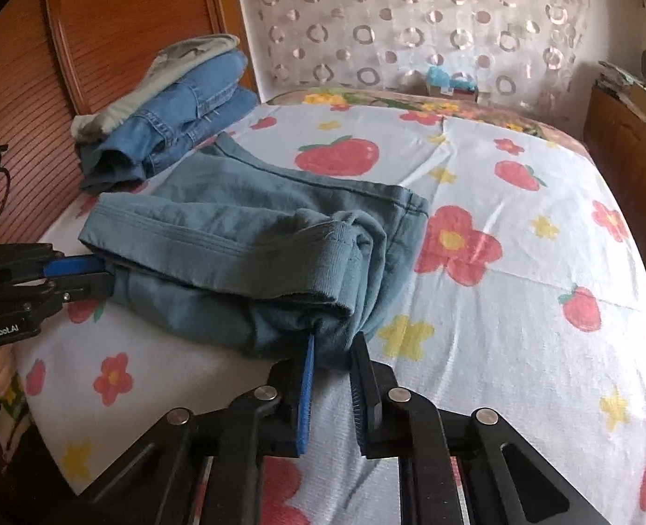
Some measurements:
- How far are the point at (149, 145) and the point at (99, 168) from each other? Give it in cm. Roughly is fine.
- approx. 8cm
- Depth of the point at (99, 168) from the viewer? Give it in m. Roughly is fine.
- approx. 0.25m
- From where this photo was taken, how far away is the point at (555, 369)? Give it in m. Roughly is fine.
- approx. 0.10m
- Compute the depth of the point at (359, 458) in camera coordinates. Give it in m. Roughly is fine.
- approx. 0.10m
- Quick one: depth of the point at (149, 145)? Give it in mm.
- approx. 243mm
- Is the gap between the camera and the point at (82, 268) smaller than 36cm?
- yes
